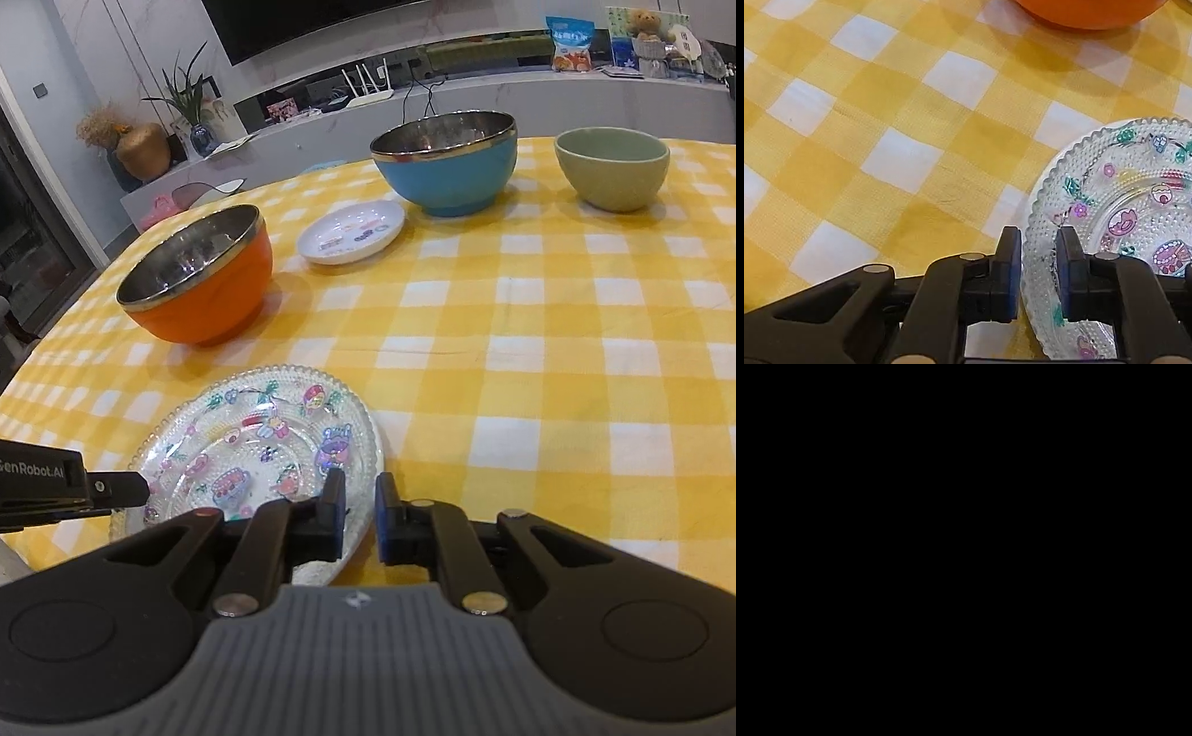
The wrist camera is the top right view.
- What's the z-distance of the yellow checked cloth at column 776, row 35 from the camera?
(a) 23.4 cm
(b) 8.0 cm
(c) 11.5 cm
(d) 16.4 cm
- (a)
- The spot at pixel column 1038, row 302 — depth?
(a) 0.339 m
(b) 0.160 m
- (b)
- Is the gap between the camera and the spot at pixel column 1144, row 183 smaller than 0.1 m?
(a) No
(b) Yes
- (a)
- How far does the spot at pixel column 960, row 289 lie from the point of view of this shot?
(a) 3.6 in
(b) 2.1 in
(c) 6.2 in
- (a)
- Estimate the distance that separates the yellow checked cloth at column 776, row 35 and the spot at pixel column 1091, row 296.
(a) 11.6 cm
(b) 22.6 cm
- (b)
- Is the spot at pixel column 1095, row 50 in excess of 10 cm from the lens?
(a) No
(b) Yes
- (b)
